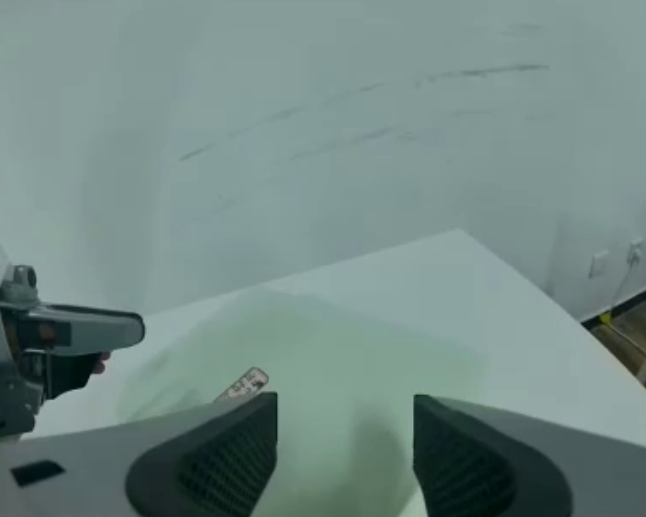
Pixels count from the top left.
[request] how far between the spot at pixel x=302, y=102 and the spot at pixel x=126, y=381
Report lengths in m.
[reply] 0.67 m
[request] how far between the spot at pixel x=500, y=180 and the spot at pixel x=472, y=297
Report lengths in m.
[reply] 0.50 m
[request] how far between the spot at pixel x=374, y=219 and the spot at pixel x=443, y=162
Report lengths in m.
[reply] 0.23 m
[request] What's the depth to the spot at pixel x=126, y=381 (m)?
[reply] 0.37 m
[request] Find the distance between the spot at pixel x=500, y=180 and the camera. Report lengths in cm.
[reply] 61 cm
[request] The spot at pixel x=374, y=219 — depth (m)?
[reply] 0.67 m
